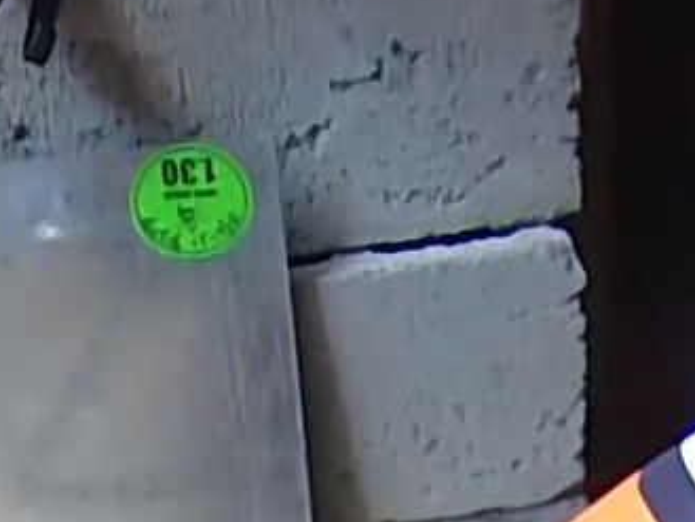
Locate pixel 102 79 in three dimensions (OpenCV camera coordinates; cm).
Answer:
(-13.7, -10.2, 71.3)

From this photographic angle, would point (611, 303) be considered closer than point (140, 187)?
No

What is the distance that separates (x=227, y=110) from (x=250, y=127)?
1.8 cm

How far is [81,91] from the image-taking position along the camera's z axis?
71.7 cm

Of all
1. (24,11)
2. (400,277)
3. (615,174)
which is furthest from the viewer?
(615,174)

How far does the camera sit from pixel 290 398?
0.80 m

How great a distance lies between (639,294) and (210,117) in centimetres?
59.0

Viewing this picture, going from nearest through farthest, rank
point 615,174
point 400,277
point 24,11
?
point 24,11 < point 400,277 < point 615,174

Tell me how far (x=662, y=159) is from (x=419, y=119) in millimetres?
427

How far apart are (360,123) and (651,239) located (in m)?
0.49

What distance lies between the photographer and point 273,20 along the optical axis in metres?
0.71

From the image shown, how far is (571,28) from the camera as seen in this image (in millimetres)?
757

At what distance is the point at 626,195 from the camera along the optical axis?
114.5cm

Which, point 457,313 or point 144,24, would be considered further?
point 457,313

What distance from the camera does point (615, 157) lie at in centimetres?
111.6

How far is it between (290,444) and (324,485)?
83 mm

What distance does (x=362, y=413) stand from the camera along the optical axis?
2.692ft

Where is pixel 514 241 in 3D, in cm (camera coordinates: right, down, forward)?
(10.1, -1.2, 79.8)

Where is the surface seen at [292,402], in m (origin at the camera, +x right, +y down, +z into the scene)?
(-0.034, 0.087, 0.803)

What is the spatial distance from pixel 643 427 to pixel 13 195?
2.414ft

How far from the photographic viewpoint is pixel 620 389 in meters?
1.23

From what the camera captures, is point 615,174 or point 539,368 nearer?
point 539,368

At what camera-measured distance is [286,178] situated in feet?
2.50
